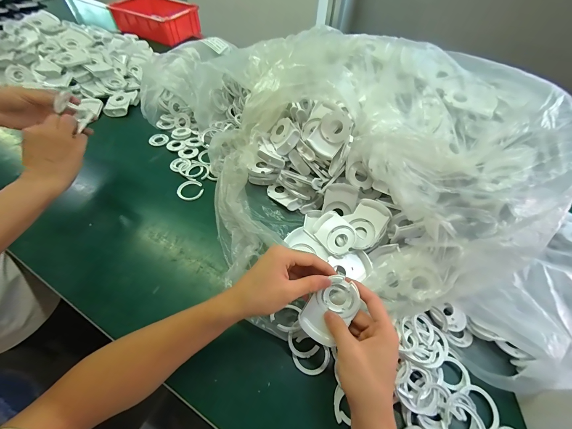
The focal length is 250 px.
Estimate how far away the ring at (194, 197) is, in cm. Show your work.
Edges: (176, 190), (204, 190)
True size: about 5.7 cm
Apparent size = 204 - 176 = 28 px
Distance from the camera = focal length * true size / apparent size = 250 * 5.7 / 28 = 50.9 cm
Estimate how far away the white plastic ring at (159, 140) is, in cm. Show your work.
Edges: (148, 140), (168, 139)
True size: about 5.0 cm
Apparent size = sqrt((168 - 148)^2 + (140 - 139)^2) = 20 px
Distance from the camera = focal length * true size / apparent size = 250 * 5.0 / 20 = 62.5 cm
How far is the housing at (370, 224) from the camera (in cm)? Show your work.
Edges: (352, 247), (390, 211)
True size: about 8.8 cm
Apparent size = sqrt((390 - 352)^2 + (247 - 211)^2) = 52 px
Distance from the camera = focal length * true size / apparent size = 250 * 8.8 / 52 = 42.3 cm
